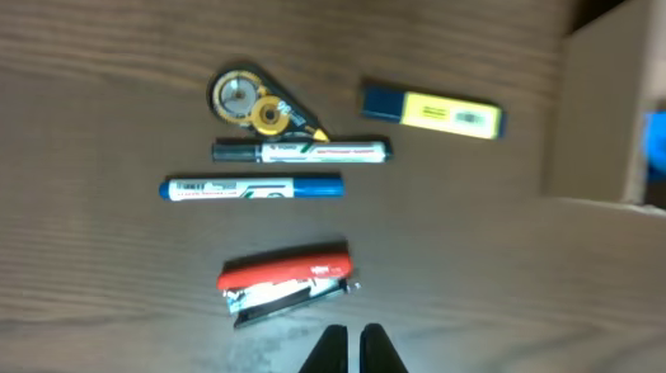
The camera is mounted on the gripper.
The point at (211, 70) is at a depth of 12.9 in.
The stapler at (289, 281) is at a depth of 12.3 in.
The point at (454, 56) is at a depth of 13.1 in.
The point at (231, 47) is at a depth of 12.9 in.
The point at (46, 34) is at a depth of 12.8 in.
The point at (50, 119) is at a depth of 12.8 in.
